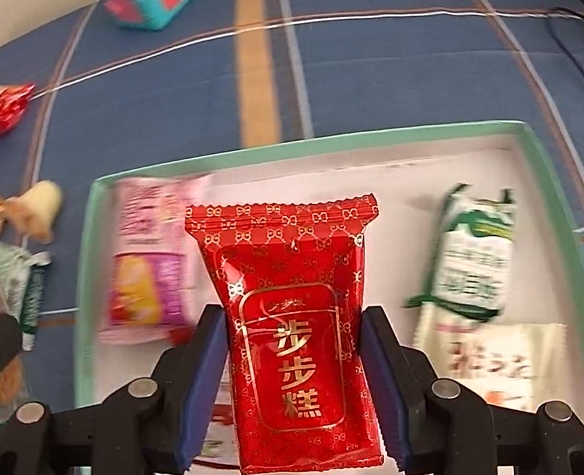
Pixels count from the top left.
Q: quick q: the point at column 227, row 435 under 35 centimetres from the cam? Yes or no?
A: yes
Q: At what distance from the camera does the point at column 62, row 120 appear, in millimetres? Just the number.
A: 294
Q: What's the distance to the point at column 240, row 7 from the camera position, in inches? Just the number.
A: 12.5
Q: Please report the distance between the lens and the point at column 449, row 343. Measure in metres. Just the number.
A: 0.180
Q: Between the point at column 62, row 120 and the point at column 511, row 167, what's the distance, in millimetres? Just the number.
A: 367
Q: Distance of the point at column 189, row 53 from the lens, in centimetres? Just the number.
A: 30.0
